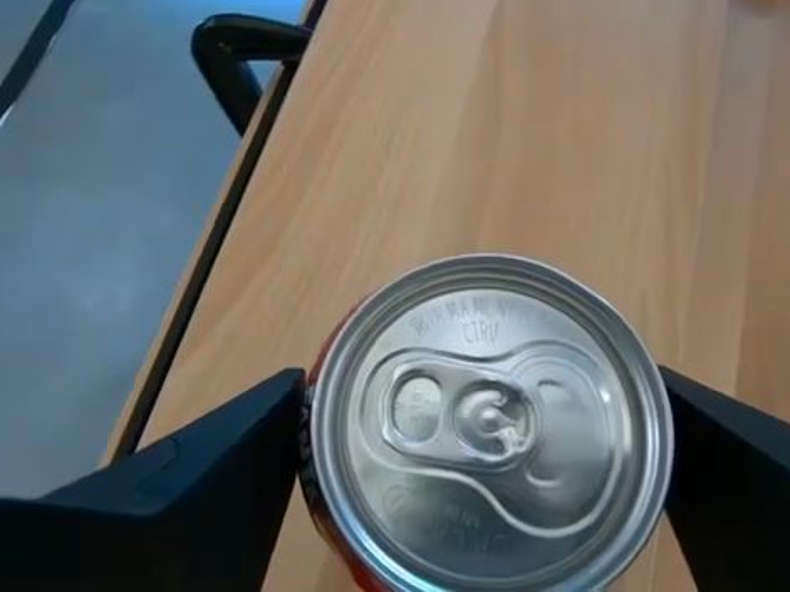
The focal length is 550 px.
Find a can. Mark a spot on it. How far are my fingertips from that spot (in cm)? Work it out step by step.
Where the fingertips would meet: at (457, 391), depth ~ 11.0 cm
Can: at (490, 435), depth ~ 8.4 cm
Ahead = object depth - fingertip depth = 8.4 - 11.0 = -2.6 cm
Right of the fingertips ~ 0.3 cm
Down from the fingertips ~ 0.2 cm
Straight-line distance = sqrt(ahead**2 + right**2 + down**2) = sqrt((-2.6)**2 + 0.3**2 + 0.2**2) = 2.6 cm
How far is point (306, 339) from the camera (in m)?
0.23
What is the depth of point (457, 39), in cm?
27.1
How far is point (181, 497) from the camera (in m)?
0.06
